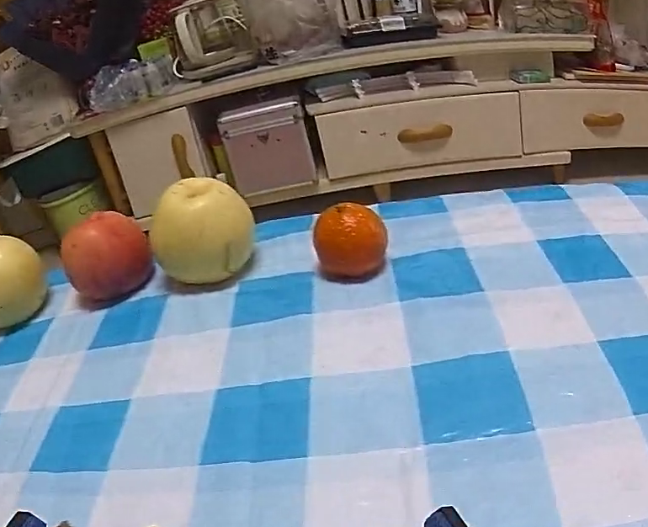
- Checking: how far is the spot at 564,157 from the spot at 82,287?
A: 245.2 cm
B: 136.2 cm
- B
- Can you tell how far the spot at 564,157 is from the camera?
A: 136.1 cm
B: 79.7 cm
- A
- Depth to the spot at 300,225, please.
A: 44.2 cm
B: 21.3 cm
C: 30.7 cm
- A
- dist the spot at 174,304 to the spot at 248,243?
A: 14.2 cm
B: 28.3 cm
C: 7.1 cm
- C
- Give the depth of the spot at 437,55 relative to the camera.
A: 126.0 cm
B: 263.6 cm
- A
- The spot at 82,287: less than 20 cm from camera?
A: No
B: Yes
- A
